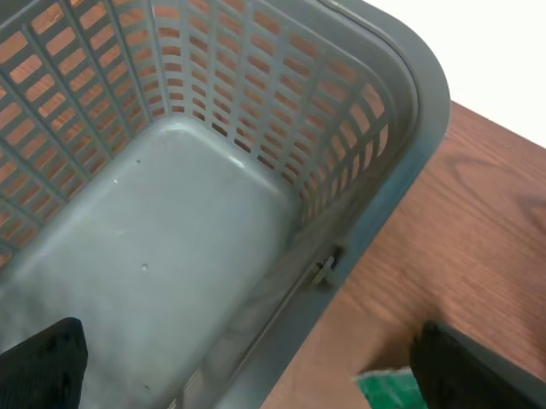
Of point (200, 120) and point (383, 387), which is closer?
point (383, 387)

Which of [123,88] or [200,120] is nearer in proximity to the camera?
[123,88]

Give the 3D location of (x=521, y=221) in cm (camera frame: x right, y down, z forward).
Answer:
(33.5, 2.3, 54.1)

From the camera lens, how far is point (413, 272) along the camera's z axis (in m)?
0.50

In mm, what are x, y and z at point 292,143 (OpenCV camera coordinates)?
(19, -64, 404)

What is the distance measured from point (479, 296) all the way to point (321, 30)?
39.8cm

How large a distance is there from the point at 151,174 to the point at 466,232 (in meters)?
0.42

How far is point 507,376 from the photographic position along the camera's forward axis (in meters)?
0.07

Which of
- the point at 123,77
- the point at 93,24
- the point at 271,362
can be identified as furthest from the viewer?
the point at 123,77

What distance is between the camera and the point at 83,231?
1.409 ft

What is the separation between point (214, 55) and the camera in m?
0.35

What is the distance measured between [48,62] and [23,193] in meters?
0.14

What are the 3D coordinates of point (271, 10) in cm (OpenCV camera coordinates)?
(-0.1, -14.1, 27.9)

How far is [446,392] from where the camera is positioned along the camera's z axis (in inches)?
3.33

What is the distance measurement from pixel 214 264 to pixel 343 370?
0.19 metres

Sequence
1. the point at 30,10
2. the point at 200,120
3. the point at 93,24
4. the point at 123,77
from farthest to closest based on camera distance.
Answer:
the point at 200,120 → the point at 123,77 → the point at 93,24 → the point at 30,10

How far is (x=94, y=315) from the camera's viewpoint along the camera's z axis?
15.89 inches

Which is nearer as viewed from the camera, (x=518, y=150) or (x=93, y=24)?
(x=93, y=24)

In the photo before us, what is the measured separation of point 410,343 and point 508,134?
1.140 ft

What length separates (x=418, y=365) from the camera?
0.10m

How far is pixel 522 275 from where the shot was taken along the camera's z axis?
1.688ft

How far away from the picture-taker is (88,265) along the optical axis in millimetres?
419

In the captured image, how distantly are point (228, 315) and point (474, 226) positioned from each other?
346 millimetres
